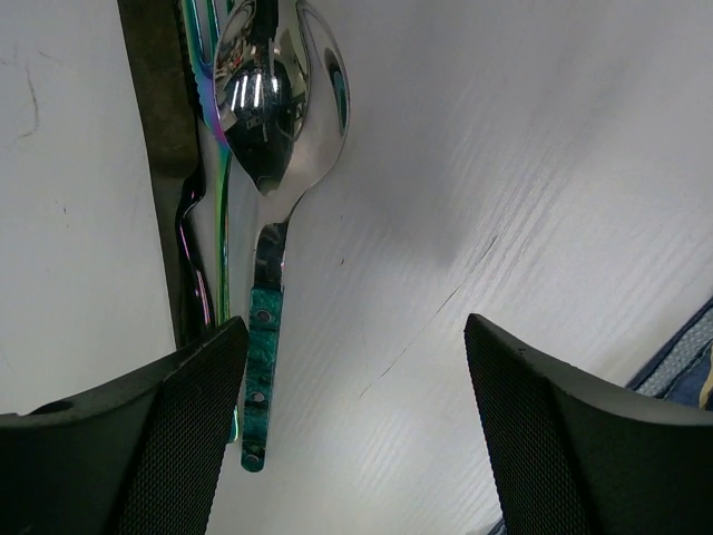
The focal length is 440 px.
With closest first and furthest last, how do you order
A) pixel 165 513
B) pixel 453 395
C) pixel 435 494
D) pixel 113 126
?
pixel 165 513, pixel 113 126, pixel 453 395, pixel 435 494

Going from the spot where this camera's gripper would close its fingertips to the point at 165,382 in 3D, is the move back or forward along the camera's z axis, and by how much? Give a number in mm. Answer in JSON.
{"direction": "back", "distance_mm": 61}

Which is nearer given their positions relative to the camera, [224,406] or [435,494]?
[224,406]

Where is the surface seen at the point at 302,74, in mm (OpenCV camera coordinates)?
(-15, -51, 112)

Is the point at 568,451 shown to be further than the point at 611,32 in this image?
No

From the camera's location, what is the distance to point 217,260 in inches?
6.72

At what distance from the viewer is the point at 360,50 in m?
0.133

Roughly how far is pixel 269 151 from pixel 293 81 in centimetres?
2.0

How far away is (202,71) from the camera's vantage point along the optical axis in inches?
5.34

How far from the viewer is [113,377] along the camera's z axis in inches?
8.15

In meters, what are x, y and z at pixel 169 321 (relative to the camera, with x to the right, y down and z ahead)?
(-0.082, 0.022, 0.187)

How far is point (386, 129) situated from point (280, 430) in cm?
15.5

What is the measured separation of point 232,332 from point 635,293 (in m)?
0.149

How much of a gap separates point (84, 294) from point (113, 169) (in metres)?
0.061

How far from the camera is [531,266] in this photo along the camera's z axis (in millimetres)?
164

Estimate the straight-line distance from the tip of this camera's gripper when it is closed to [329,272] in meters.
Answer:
0.030

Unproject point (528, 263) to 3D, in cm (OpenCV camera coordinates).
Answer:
(6.3, -0.3, 16.4)

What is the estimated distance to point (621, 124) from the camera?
0.451 ft

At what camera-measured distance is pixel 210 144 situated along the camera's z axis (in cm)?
14.9

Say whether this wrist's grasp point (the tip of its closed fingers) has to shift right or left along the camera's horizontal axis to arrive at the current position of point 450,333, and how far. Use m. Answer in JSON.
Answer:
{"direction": "right", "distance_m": 0.040}

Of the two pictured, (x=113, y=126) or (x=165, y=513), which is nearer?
(x=165, y=513)

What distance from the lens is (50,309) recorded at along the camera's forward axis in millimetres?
189

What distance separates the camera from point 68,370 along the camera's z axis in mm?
207

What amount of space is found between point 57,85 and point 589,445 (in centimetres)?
18.0

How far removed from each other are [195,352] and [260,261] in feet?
0.208

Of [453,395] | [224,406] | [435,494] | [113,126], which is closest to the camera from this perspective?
[224,406]

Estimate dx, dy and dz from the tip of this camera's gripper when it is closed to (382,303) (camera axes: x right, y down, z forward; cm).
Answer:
(1.1, -0.4, 2.7)
